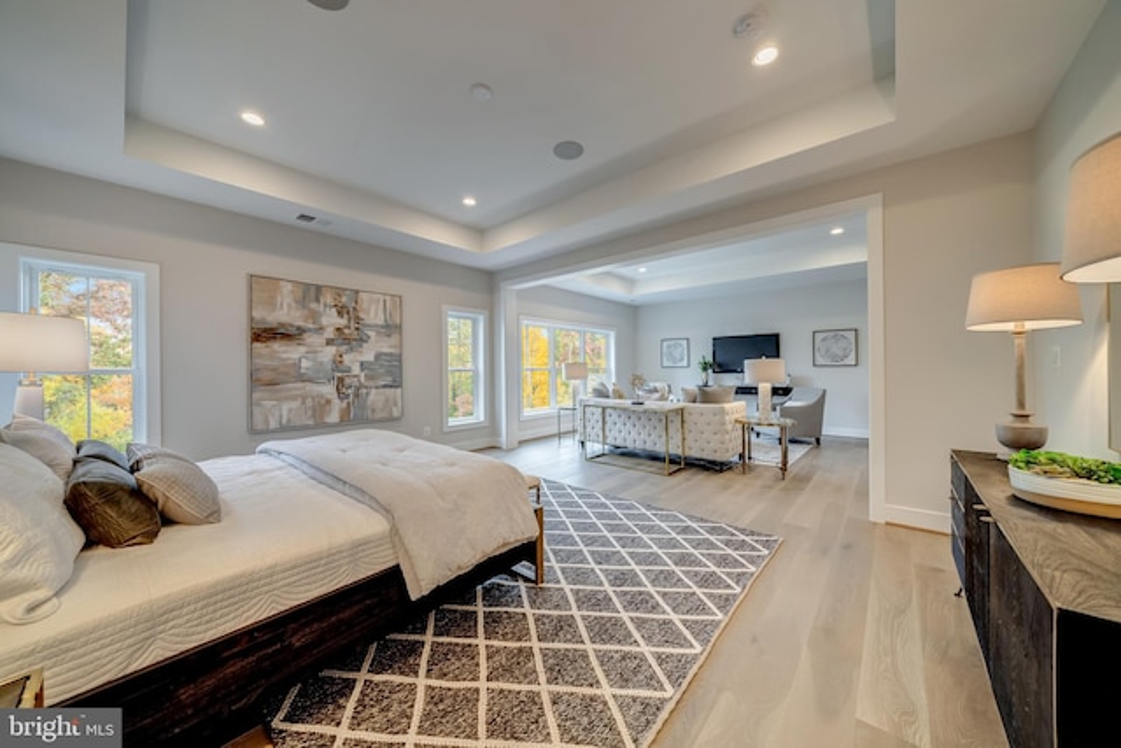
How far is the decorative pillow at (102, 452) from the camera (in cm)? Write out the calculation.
Edge pixels: (76, 448), (126, 457)
Actual size ~ 23.6 cm
Size in the image = sqrt((126 - 76)**2 + (457 - 448)**2) = 51 px
Focal length ~ 400 px
Distance from the camera = focal length * actual size / size in the image = 400 * 23.6 / 51 = 185.1 cm
